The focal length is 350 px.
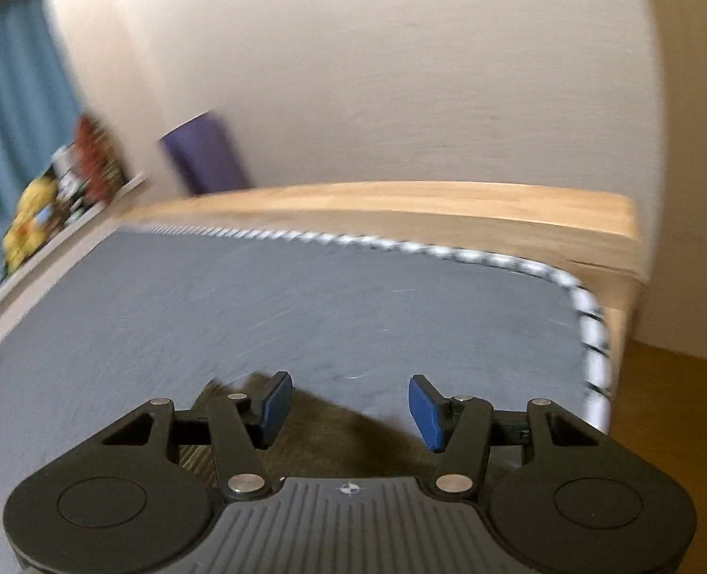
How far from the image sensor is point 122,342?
47.9cm

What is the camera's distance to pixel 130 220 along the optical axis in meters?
1.069

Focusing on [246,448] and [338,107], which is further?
[338,107]

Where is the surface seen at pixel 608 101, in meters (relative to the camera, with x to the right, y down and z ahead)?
(0.459, -0.342, 0.447)

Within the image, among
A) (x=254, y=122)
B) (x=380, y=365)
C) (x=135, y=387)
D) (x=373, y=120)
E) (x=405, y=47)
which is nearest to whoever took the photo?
(x=380, y=365)

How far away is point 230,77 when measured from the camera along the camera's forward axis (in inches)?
35.22

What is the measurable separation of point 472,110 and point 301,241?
44.3 cm

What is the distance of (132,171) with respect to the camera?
3.815ft

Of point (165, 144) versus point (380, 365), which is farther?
point (165, 144)

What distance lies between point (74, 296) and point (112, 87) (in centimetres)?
86.7

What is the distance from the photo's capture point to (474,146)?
68.0cm

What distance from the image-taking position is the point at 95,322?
22.72 inches

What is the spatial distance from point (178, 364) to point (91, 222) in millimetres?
1118

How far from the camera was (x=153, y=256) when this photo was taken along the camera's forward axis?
74.1 centimetres

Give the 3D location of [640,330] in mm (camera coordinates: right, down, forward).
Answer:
(709, 100, 654)

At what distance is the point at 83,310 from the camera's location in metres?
0.663

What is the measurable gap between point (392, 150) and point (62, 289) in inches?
44.63

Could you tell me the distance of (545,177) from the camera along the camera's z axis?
0.627 m

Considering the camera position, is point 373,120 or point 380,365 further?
point 373,120

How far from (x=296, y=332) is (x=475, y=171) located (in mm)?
567

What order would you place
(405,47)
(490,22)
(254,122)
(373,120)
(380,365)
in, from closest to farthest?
(380,365) → (490,22) → (405,47) → (373,120) → (254,122)

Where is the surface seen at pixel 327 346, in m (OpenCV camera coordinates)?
(-0.025, 0.057, 0.338)

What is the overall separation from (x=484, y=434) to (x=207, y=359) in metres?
0.369
